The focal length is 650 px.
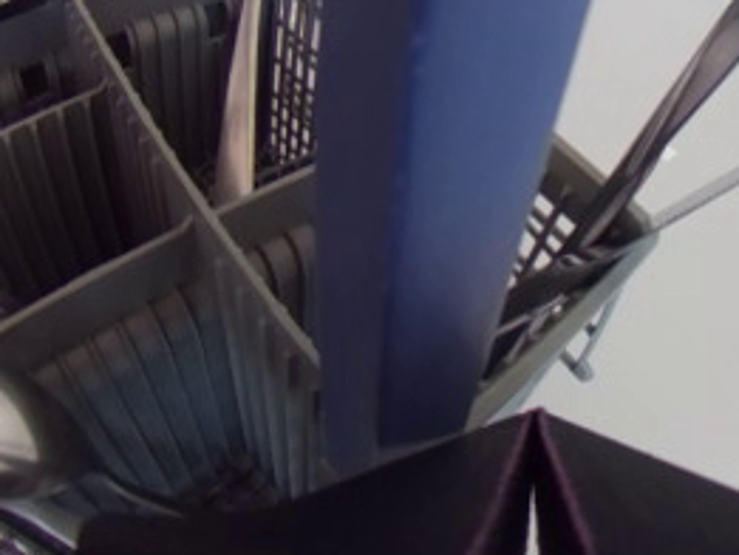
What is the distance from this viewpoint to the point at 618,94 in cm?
36.1

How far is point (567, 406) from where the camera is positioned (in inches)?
9.07

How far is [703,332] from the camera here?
0.846 ft

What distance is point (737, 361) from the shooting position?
0.25 m

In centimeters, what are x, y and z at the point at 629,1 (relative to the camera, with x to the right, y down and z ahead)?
(19.7, -22.1, 44.6)

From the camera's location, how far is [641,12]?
0.44m

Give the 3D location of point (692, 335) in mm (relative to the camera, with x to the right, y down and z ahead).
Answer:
(140, 27, 256)

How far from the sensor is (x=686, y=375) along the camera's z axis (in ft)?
0.80

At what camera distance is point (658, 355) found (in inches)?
9.78

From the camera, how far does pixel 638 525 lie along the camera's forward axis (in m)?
0.05

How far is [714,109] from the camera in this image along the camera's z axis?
37.1 cm
